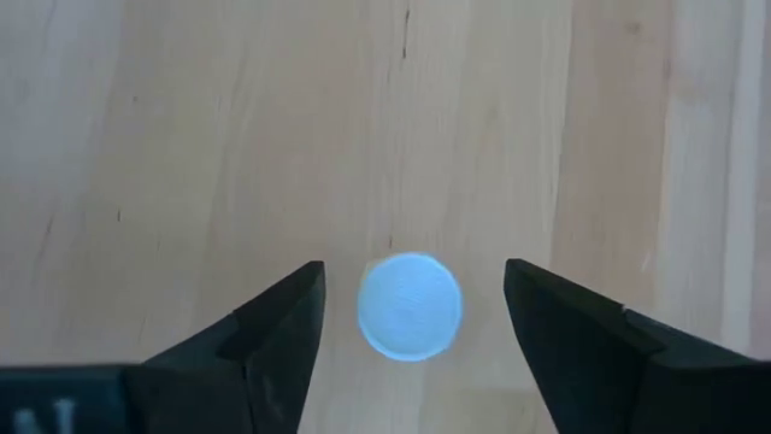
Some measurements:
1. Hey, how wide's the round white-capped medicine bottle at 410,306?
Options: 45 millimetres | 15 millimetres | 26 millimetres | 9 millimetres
26 millimetres
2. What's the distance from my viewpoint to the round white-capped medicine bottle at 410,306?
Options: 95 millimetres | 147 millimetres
95 millimetres
